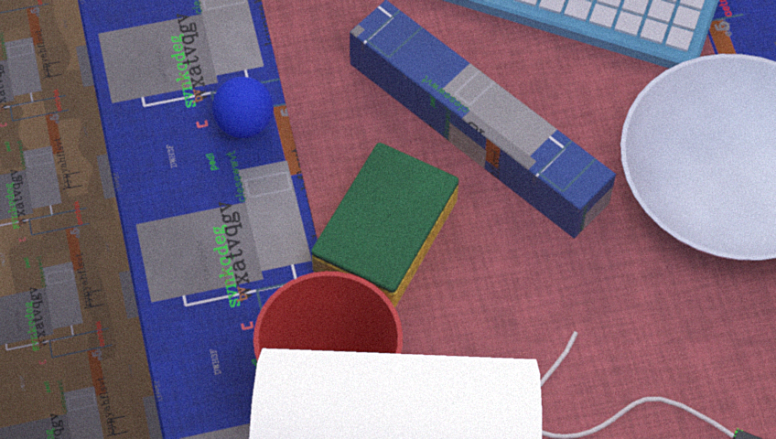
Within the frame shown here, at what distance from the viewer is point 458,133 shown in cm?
129.5

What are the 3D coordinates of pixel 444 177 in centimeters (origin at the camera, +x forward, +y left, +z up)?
(126.7, -3.8, 2.8)

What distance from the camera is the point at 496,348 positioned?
1.240m

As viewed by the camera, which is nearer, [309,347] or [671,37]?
[309,347]

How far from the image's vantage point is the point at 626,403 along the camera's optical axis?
4.008 ft

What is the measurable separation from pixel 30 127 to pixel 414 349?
1.195 m

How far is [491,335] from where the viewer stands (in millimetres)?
1244

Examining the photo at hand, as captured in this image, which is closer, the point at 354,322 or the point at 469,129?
the point at 354,322

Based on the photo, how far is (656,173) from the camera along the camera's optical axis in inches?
50.90

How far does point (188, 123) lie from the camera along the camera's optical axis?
4.343 feet

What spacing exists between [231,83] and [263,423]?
0.671 metres

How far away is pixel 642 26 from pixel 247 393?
394 mm

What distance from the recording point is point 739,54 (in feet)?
4.262

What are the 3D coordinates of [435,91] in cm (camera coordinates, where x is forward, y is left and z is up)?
(128.6, -3.2, 8.8)

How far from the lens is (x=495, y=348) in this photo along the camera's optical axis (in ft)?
4.067

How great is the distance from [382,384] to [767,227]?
0.677 m
